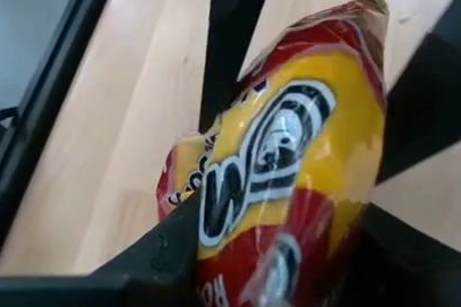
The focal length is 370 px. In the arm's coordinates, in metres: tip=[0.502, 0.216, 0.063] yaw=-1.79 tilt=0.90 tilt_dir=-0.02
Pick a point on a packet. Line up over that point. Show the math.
Packet: pixel (291, 163)
Where the gripper would land: (258, 202)
Gap right in the picture ≈ 0.012 m
Gap up in the picture ≈ -0.010 m (measured parallel to the ground, though from here the point appears above the landing spot)
Picture right, in the arm's axes = (cos(yaw), sin(yaw)) = (cos(-1.79), sin(-1.79)) = (-0.217, -0.976)
Picture up, in the arm's axes = (-sin(yaw), cos(yaw)) = (0.976, -0.217)
Move = gap right · picture right + gap up · picture up = 0.012 · (-0.217, -0.976) + (-0.010) · (0.976, -0.217) = (-0.012, -0.010) m
New position = tip + move = (0.502, 0.216) + (-0.012, -0.010) = (0.490, 0.206) m
Length of the move = √((-0.012)² + (-0.010)²) = 0.016 m
Lined up already (within 0.02 m)? 0.016 < 0.02, so yes
